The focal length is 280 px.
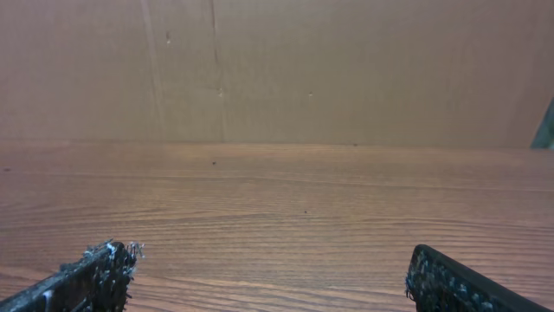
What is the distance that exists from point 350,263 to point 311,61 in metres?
0.393

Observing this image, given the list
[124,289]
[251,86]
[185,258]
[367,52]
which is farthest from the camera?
[251,86]

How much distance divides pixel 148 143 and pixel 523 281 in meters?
0.684

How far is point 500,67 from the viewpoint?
53.3 cm

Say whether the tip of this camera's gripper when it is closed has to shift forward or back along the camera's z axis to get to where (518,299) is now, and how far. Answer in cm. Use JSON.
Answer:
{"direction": "back", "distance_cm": 3.4}

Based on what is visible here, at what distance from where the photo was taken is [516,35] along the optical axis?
1.670 feet

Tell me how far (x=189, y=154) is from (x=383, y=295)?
1.465 ft

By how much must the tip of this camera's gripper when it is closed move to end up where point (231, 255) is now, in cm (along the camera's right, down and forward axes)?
(-5.2, 8.6, 24.4)

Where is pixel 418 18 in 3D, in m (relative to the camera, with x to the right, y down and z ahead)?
(0.265, -0.250, 0.513)

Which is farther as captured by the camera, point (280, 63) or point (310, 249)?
point (280, 63)

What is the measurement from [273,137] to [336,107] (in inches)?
6.03

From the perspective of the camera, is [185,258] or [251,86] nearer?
[185,258]

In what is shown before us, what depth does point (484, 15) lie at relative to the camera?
0.500 metres

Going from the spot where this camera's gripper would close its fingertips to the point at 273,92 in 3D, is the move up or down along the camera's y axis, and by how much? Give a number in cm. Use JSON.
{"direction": "up", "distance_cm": 16.6}

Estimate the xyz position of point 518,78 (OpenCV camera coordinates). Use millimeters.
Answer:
(473, -147, 538)

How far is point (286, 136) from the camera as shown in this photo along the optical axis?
0.633 meters

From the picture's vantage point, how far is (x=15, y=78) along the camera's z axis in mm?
632

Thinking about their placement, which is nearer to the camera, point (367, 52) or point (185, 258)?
point (185, 258)

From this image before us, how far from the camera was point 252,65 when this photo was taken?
0.576 meters

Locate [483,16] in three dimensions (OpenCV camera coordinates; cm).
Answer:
(37.6, -24.9, 50.0)

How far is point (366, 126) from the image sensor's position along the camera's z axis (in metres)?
0.607

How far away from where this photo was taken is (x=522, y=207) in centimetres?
40.9

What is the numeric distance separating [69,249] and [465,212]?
0.538 m

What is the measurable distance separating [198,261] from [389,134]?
470 mm

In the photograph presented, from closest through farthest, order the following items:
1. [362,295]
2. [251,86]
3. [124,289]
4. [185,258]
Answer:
[124,289], [362,295], [185,258], [251,86]

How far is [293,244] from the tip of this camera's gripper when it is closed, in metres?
0.271

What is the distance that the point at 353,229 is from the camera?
37.5cm
